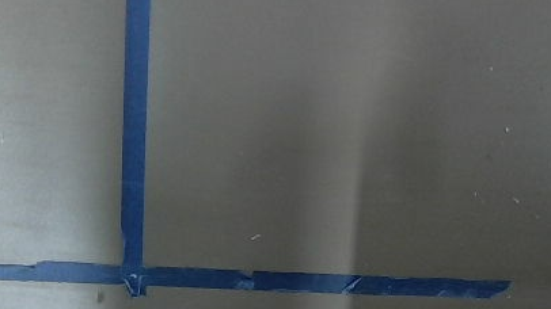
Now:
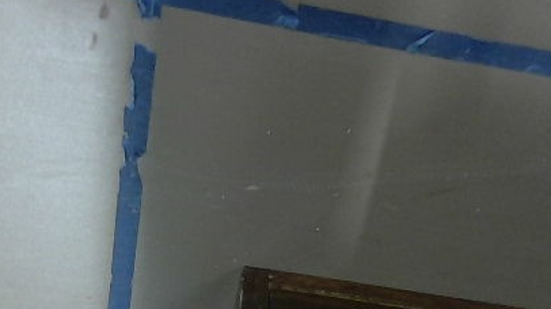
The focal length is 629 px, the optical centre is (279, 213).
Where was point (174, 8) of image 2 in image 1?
[156, 287]
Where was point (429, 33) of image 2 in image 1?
[357, 278]
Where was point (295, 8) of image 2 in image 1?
[250, 274]
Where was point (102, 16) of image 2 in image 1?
[99, 301]
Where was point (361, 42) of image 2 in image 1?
[306, 292]
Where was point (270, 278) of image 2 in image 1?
out of view
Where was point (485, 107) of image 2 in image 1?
out of view
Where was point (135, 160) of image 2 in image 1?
out of view
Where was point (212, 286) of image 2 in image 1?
out of view
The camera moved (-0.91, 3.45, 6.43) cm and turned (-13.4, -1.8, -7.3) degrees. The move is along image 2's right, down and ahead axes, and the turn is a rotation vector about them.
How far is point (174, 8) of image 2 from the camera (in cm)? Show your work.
Match in image 1: (156, 287)
Lens distortion: small
Without the rotation = (156, 287) rotated by (13.4, 1.8, 7.3) degrees = (177, 125)
Parallax in y = 125 - 8 = 117 px
Pixels from centre = 125 - 213 = -88 px
Depth = (focal length × move down - pixels from centre × move ahead) / parallax = (629 × 3.45 - (-88) × 6.43) / 117 = (2170.05 - (-565.84)) / 117 = 2735.89 / 117 = 23.4 cm
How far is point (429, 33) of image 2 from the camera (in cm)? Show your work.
Match in image 1: (357, 278)
Lens distortion: small
Without the rotation = (357, 278) rotated by (13.4, 1.8, 7.3) degrees = (378, 141)
Parallax in y = 141 - 33 = 108 px
Pixels from centre = 141 - 213 = -72 px
Depth = (focal length × move down - pixels from centre × move ahead) / parallax = (629 × 3.45 - (-72) × 6.43) / 108 = (2170.05 - (-462.96)) / 108 = 2633.01 / 108 = 24.4 cm
